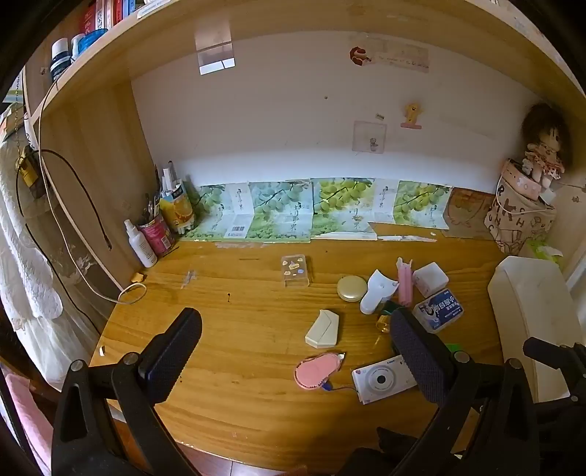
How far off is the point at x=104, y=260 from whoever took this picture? Its depth is about 36.0 cm.
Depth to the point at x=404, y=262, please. 42.9 cm from the camera.
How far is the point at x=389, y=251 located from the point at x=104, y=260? approx 62.5 cm
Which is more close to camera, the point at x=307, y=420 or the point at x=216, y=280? The point at x=307, y=420, I think.
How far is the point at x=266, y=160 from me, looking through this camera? 48.7 cm.
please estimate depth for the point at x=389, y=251 Looks like 45.7 cm.
